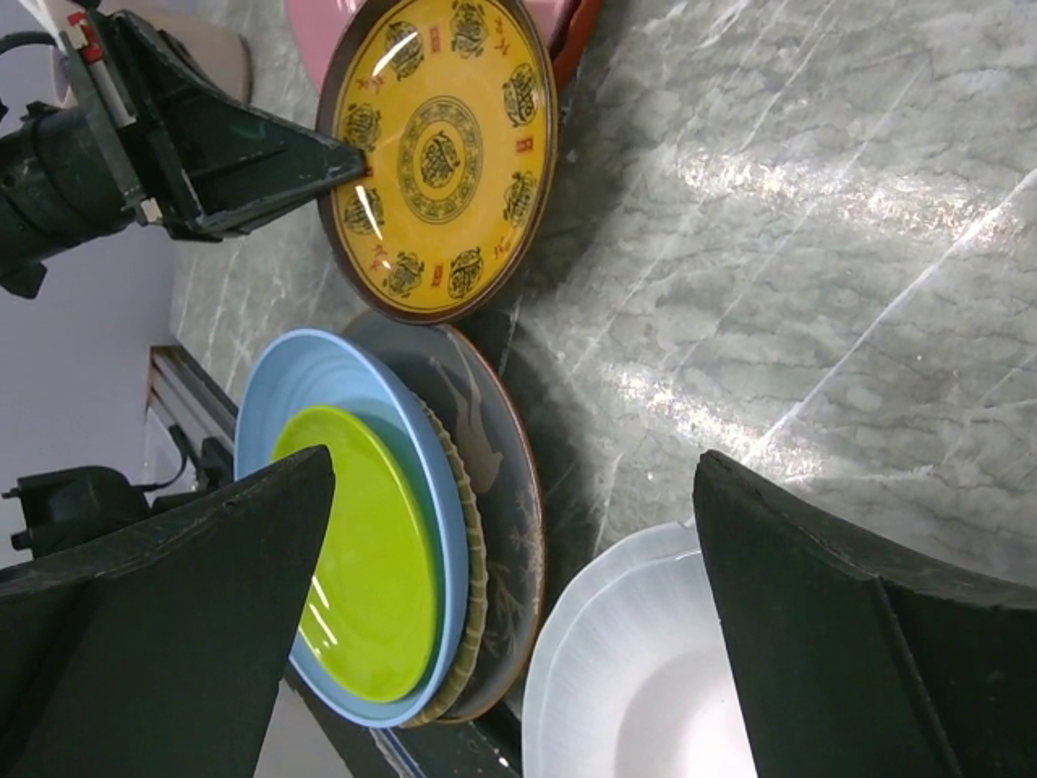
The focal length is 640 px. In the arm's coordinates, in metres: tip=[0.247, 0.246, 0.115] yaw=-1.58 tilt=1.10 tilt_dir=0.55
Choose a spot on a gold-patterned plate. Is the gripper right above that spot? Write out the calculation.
Gold-patterned plate: at (438, 85)
Spot straight below the gripper: (737, 435)
Gap right in the picture ≈ -0.126 m
Gap up in the picture ≈ 0.151 m
Picture right, in the arm's axes = (cos(yaw), sin(yaw)) = (cos(-1.58), sin(-1.58)) = (-0.009, -1.000)
Picture up, in the arm's axes = (-sin(yaw), cos(yaw)) = (1.000, -0.009)
Move = gap right · picture right + gap up · picture up = -0.126 · (-0.009, -1.000) + 0.151 · (1.000, -0.009) = (0.152, 0.125) m
Goal = tip + move = (0.247, 0.246) + (0.152, 0.125) = (0.399, 0.371) m
Distance to move = √(0.152² + 0.125²) = 0.197 m
Lined up (within 0.02 m)? 0.197 ≥ 0.02, so no
